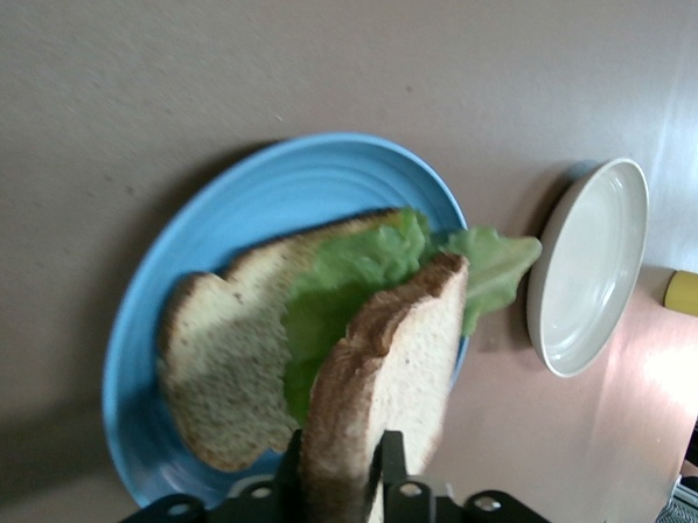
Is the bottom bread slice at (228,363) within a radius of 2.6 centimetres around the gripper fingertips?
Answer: nope
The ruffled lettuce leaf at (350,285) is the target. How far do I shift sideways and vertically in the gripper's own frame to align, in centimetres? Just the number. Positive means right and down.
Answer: (-0.1, -5.9)
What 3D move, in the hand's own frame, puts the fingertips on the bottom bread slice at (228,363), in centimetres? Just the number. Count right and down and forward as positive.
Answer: (-5.1, -2.8, 2.4)
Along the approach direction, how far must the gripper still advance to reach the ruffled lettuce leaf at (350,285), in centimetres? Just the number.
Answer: 3.8
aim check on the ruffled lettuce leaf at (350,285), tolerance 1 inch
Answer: nope
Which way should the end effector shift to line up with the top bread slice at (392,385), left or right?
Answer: right
